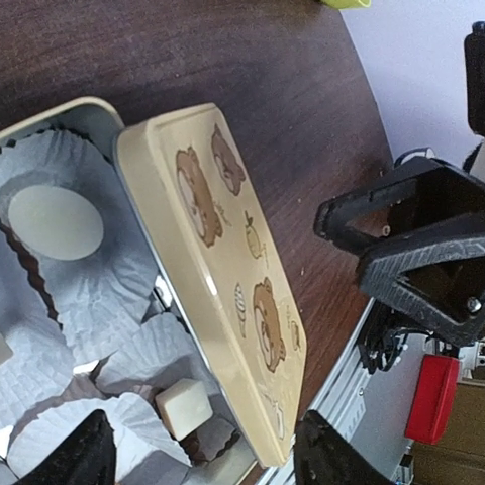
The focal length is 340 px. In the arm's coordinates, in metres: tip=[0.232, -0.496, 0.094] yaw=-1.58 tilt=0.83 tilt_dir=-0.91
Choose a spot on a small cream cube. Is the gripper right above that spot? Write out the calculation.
Small cream cube: at (183, 404)
Spot straight below the gripper: (99, 369)
Offset right in the image ≈ 0.040 m
Offset up in the image ≈ -0.023 m
Image right, in the arm's axes = (cos(yaw), sin(yaw)) = (cos(-1.58), sin(-1.58)) = (-0.009, -1.000)
Image up, in the arm's axes = (-sin(yaw), cos(yaw)) = (1.000, -0.009)
Move = offset right · image right + offset up · image up = 0.040 · (-0.009, -1.000) + (-0.023) · (1.000, -0.009) = (-0.023, -0.040) m
New position = tip + move = (0.232, -0.496) + (-0.023, -0.040) = (0.209, -0.536) m
Distance to move = √((-0.023)² + (-0.040)²) = 0.046 m
Lined up (within 0.02 m)? 0.046 ≥ 0.02, so no
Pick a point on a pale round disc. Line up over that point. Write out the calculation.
Pale round disc: at (53, 219)
Spot straight below the gripper: (99, 369)
Offset right in the image ≈ -0.028 m
Offset up in the image ≈ 0.067 m
Image right, in the arm's axes = (cos(yaw), sin(yaw)) = (cos(-1.58), sin(-1.58)) = (-0.009, -1.000)
Image up, in the arm's axes = (-sin(yaw), cos(yaw)) = (1.000, -0.009)
Move = offset right · image right + offset up · image up = -0.028 · (-0.009, -1.000) + 0.067 · (1.000, -0.009) = (0.067, 0.027) m
New position = tip + move = (0.232, -0.496) + (0.067, 0.027) = (0.299, -0.469) m
Distance to move = √(0.067² + 0.027²) = 0.072 m
Lined up already (within 0.02 m)? 0.072 ≥ 0.02, so no
